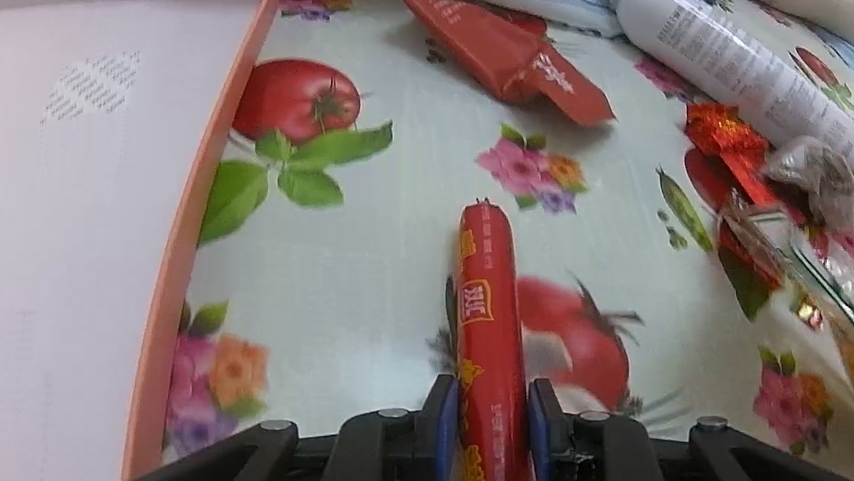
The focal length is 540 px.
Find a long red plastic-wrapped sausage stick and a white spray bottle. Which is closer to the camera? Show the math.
Long red plastic-wrapped sausage stick: pixel (489, 332), depth ≈ 16.0 cm
White spray bottle: pixel (732, 60), depth ≈ 32.7 cm
Compare the depths: 16.0 < 32.7
Answer: long red plastic-wrapped sausage stick
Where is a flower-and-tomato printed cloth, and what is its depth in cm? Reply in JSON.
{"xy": [382, 260], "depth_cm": 19.9}
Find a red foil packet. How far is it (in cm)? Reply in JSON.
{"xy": [503, 53], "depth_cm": 28.0}
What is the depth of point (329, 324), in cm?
17.8
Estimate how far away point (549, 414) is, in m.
0.12
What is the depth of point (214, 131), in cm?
17.6
